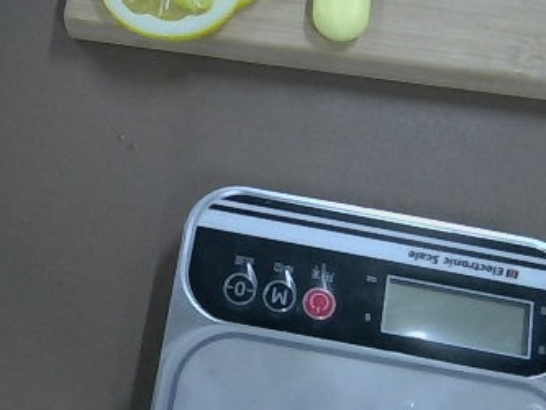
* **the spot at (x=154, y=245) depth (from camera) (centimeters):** 29.5
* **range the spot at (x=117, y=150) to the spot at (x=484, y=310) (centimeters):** 15.2
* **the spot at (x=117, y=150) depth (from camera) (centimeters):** 30.3
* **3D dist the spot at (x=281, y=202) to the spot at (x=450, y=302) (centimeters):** 7.1
